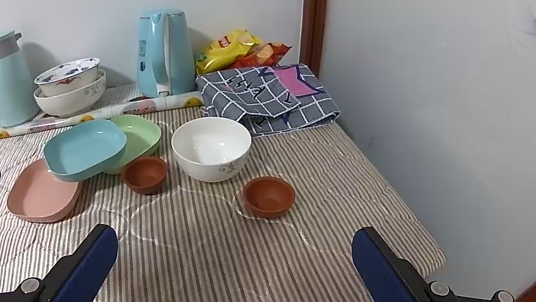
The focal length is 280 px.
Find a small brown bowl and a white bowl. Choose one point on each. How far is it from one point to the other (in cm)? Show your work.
Small brown bowl: pixel (268, 197), depth ≈ 39.5 cm
White bowl: pixel (211, 148), depth ≈ 46.4 cm
Gap across the image ≈ 11.4 cm
Depth gap = 46.4 - 39.5 = 6.9 cm
Distance = √(gap across the image² + depth gap²) = √(11.4² + 6.9²) = 13.3 cm
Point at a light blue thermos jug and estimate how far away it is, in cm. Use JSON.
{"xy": [9, 73], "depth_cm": 49.1}
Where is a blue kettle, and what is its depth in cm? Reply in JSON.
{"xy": [166, 64], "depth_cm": 57.6}
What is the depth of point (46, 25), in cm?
56.7
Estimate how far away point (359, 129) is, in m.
0.675
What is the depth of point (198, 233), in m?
0.352
